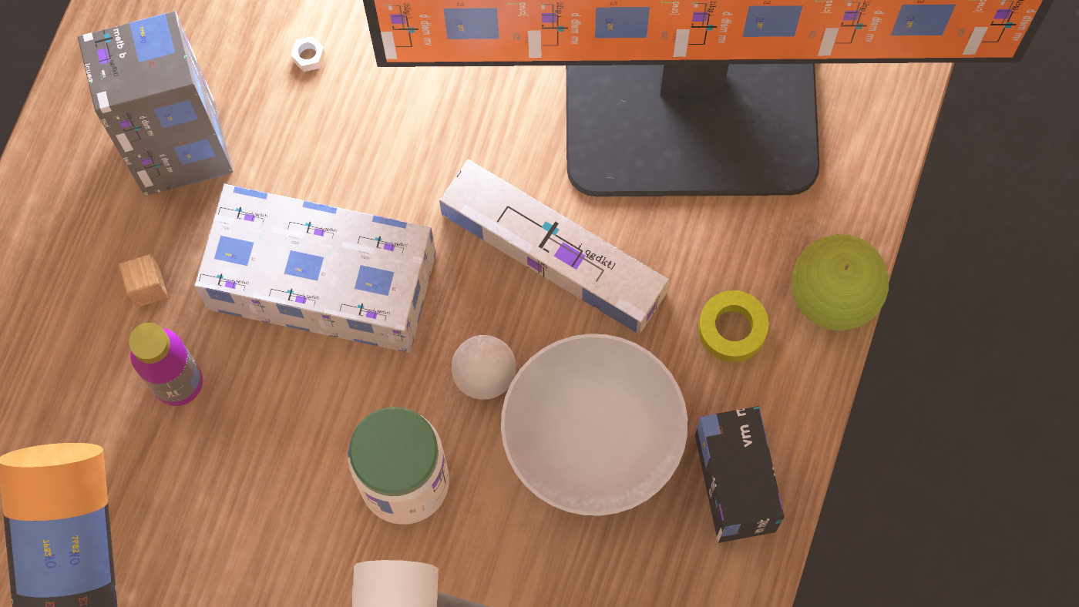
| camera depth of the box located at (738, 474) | 1.58 m. |
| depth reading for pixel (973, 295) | 2.57 m. |
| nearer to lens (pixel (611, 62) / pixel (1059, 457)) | Pixel (611, 62). |
